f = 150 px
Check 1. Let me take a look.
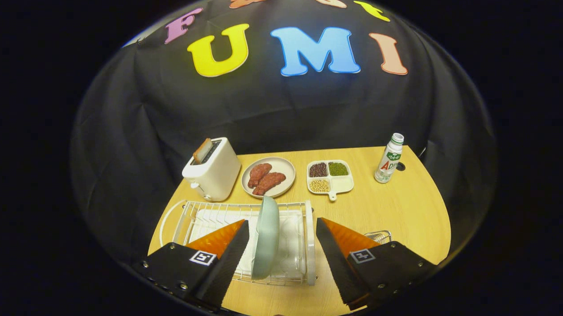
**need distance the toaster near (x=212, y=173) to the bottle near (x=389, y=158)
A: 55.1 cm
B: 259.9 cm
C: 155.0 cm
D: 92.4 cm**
A: 55.1 cm

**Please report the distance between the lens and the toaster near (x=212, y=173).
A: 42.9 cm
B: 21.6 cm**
A: 42.9 cm

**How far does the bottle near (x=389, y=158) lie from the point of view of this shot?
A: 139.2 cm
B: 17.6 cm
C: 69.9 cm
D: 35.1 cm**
D: 35.1 cm

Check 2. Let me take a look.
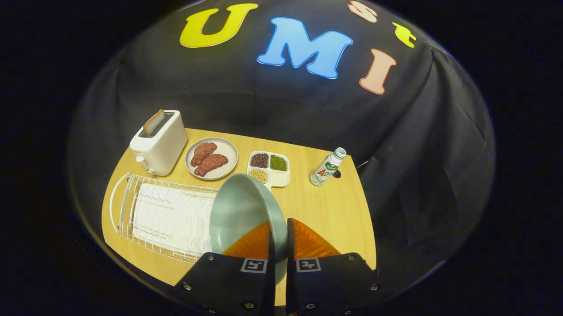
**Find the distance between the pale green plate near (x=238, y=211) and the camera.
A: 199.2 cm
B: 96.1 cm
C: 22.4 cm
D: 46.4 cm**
C: 22.4 cm

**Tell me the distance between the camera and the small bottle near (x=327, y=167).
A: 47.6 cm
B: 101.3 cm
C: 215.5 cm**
A: 47.6 cm

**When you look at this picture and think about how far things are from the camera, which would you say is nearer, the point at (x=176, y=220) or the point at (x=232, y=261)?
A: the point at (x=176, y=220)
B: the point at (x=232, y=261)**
B: the point at (x=232, y=261)

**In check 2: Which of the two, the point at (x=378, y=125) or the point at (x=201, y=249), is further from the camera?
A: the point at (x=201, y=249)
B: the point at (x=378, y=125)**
B: the point at (x=378, y=125)

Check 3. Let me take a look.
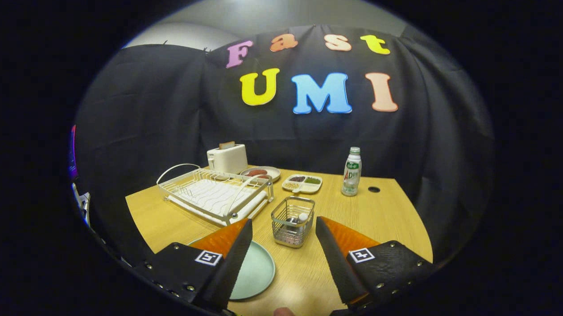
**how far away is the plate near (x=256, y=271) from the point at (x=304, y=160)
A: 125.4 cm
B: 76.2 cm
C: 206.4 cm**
B: 76.2 cm

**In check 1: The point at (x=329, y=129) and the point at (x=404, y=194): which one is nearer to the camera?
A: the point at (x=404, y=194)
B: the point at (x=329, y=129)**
A: the point at (x=404, y=194)

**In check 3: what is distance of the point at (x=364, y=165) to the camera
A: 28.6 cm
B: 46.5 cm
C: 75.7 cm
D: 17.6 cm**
C: 75.7 cm

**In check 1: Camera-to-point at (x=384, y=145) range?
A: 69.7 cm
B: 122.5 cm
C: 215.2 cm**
A: 69.7 cm

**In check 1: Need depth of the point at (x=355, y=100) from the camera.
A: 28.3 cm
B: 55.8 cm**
B: 55.8 cm

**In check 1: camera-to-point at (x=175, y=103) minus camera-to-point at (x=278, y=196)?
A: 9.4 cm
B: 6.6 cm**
A: 9.4 cm

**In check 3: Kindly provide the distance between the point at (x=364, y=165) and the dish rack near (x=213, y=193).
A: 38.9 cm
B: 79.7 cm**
B: 79.7 cm

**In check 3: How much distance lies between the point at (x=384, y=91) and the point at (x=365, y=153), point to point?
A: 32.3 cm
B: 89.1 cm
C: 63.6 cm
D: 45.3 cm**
D: 45.3 cm

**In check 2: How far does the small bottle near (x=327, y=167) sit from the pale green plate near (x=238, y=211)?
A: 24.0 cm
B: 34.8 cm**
B: 34.8 cm

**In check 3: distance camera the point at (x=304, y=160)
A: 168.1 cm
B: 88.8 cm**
B: 88.8 cm

